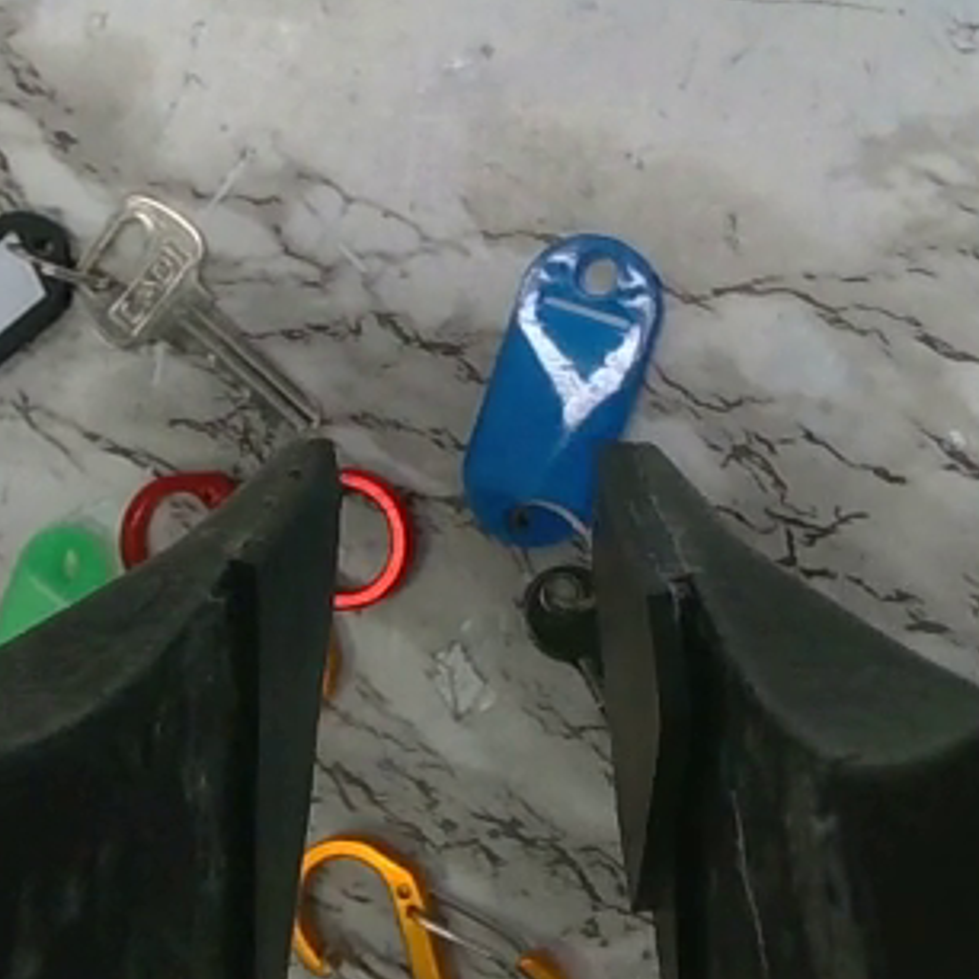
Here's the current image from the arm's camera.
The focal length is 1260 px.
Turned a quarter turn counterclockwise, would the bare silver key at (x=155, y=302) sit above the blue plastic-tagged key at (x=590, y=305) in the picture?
no
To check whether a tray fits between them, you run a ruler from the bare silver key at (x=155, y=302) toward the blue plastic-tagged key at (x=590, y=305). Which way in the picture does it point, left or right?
right
